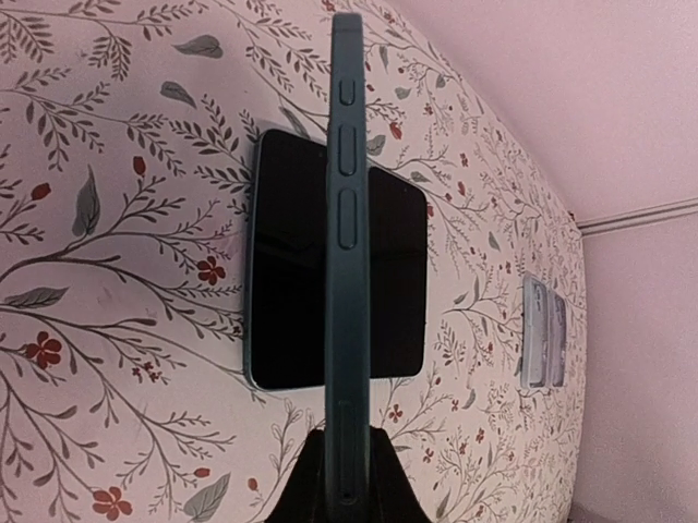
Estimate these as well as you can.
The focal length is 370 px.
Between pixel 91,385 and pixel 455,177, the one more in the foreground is pixel 91,385.
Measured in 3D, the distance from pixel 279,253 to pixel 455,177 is 23.2 cm.
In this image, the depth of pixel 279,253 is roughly 19.6 cm.
